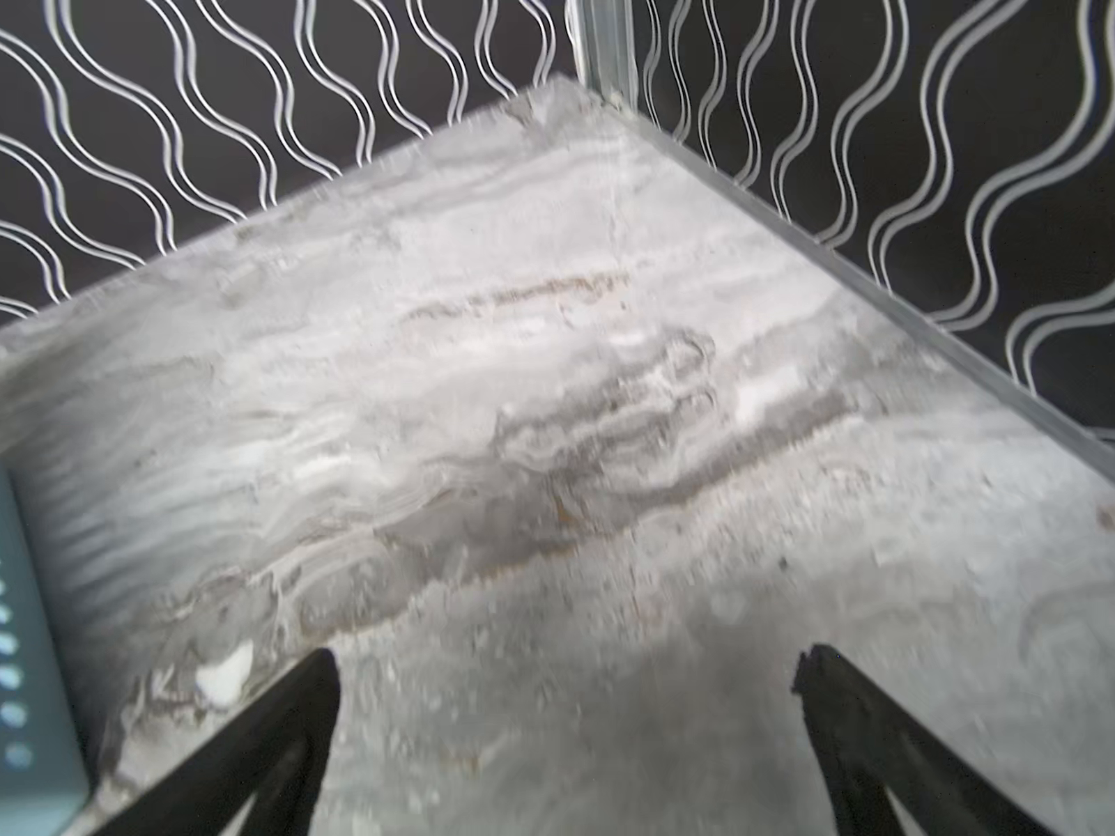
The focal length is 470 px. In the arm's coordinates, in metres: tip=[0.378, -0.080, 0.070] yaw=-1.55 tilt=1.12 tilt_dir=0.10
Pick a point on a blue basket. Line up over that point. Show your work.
Blue basket: pixel (21, 799)
Spot straight below the gripper: (613, 719)
Error right in the picture ≈ -0.183 m
Error up in the picture ≈ -0.020 m
Picture right, in the arm's axes = (cos(yaw), sin(yaw)) = (cos(-1.55), sin(-1.55)) = (0.021, -1.000)
Picture up, in the arm's axes = (-sin(yaw), cos(yaw)) = (1.000, 0.021)
Move = error right · picture right + error up · picture up = -0.183 · (0.021, -1.000) + (-0.020) · (1.000, 0.021) = (-0.024, 0.183) m
New position = tip + move = (0.378, -0.080) + (-0.024, 0.183) = (0.354, 0.103) m
Length of the move = √((-0.024)² + 0.183²) = 0.185 m
Already lined up (within 0.02 m)? 0.185 ≥ 0.02, so no
